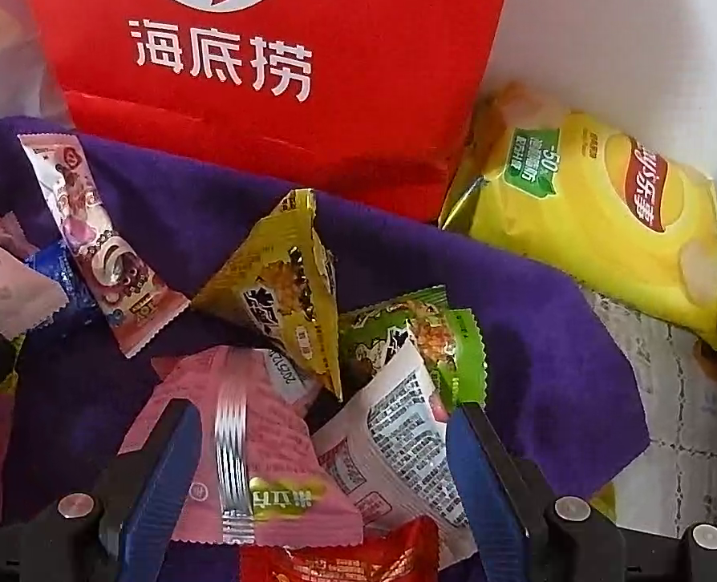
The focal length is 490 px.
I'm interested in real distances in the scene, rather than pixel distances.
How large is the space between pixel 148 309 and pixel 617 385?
0.211 meters

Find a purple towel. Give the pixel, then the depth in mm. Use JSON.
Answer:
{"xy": [556, 333], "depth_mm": 199}

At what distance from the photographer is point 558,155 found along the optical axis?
0.234 metres

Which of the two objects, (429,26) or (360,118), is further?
(360,118)

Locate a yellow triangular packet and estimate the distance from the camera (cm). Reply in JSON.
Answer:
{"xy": [291, 284], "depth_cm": 16.5}

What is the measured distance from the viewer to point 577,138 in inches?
9.50

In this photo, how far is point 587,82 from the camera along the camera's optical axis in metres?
0.260

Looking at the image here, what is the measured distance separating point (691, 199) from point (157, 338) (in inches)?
11.81

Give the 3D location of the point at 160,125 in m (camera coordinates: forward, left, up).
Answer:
(0.232, 0.102, 0.086)

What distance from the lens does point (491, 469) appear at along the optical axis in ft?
0.295

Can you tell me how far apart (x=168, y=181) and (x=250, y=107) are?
2.29 inches

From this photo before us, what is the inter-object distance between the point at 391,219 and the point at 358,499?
0.393 feet

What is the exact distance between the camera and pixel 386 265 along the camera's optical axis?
22.4 centimetres

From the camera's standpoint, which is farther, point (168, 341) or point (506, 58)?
point (506, 58)

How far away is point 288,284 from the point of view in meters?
0.165

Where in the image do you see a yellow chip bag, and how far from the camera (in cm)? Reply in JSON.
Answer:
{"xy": [596, 212], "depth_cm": 22.8}

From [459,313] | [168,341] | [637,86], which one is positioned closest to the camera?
[459,313]

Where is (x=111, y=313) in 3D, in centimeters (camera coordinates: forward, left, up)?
(19.9, 10.8, -1.0)

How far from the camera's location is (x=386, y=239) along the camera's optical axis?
219 millimetres

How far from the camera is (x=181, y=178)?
0.226 metres

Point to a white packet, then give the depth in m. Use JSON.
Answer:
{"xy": [395, 445], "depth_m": 0.153}

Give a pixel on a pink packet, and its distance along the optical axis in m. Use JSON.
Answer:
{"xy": [251, 461], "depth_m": 0.130}
